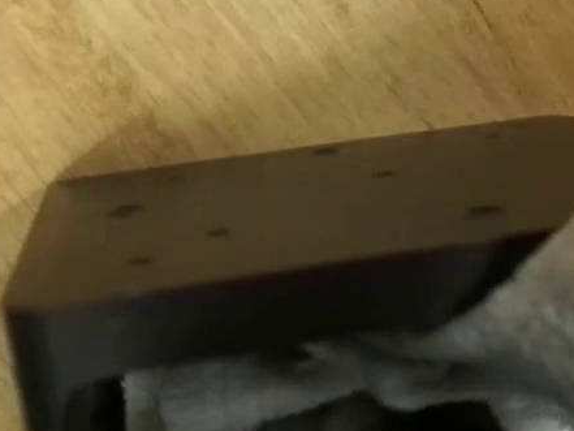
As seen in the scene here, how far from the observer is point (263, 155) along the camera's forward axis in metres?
0.24

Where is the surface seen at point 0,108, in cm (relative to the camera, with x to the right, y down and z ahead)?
(-7.0, -2.6, 23.6)

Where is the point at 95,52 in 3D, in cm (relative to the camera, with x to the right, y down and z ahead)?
(-4.7, -4.0, 23.8)

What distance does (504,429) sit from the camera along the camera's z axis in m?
0.14

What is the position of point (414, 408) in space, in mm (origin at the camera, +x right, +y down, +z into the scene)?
(18, 27, 134)

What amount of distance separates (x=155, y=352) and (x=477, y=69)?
0.17 meters

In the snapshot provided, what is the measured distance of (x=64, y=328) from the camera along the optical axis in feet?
0.36

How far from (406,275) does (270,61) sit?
0.460 ft

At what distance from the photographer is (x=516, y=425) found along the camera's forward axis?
13.5 cm

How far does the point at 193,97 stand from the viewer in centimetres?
24.4

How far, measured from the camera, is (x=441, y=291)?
0.12 meters

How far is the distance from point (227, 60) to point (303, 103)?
0.074ft

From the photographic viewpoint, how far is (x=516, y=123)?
0.25m

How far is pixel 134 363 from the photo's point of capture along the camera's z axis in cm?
11.1

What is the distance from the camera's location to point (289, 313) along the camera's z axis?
114 mm
